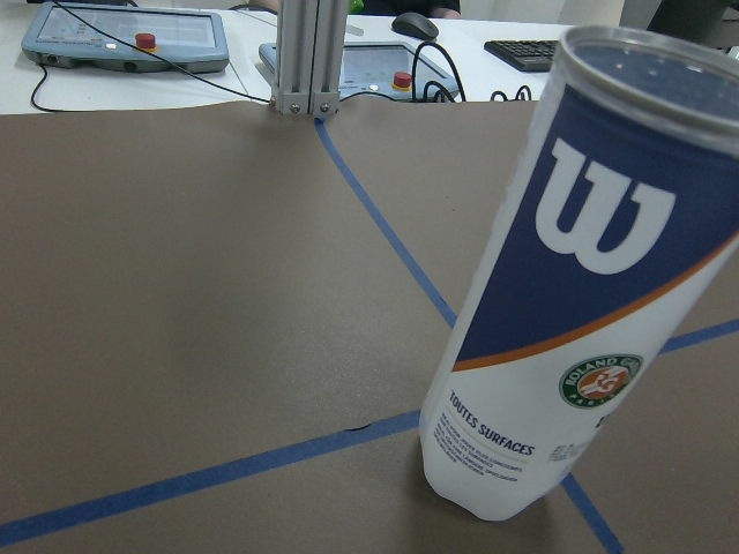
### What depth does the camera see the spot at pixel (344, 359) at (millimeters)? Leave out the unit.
328

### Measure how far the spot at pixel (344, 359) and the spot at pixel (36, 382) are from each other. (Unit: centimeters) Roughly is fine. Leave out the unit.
17

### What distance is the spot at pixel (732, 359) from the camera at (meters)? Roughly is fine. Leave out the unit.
0.38

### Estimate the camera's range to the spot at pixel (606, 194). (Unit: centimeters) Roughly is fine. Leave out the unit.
14

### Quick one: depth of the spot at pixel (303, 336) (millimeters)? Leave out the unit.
337

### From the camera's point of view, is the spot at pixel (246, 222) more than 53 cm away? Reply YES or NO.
NO

